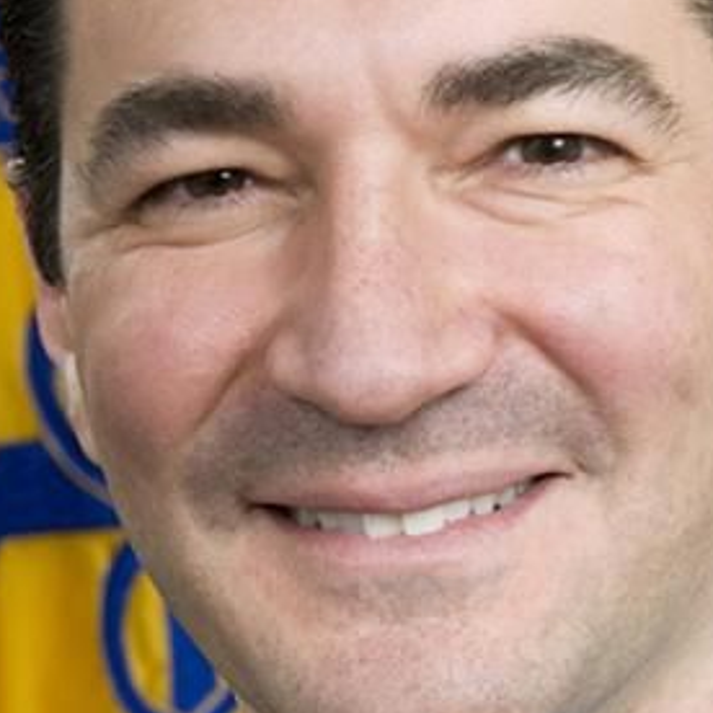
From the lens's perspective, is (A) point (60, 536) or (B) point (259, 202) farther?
(A) point (60, 536)

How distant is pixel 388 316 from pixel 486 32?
0.17 m

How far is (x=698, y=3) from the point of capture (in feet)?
12.0

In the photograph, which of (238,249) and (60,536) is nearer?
(238,249)

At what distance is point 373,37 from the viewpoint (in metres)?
3.40

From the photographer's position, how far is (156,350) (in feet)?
11.8

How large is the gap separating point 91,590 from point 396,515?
2.44 metres

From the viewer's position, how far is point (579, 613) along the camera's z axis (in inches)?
140

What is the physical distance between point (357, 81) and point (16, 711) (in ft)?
8.68

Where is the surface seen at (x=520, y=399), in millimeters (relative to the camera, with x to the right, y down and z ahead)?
(88, 23, 3494)

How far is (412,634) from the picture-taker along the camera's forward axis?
357 cm

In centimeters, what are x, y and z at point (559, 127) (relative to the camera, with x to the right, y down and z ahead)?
(11, -12, 350)

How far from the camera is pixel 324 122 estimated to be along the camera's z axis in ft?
11.3

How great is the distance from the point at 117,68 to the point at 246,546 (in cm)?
28

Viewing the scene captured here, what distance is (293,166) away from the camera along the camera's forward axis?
138 inches

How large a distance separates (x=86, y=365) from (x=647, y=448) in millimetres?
368

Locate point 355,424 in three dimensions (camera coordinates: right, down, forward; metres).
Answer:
(0.00, 0.04, 3.48)

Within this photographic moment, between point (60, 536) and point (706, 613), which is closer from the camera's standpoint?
point (706, 613)

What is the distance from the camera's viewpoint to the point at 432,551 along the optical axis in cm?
357

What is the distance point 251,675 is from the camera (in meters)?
3.64

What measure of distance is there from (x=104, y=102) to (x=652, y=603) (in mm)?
420
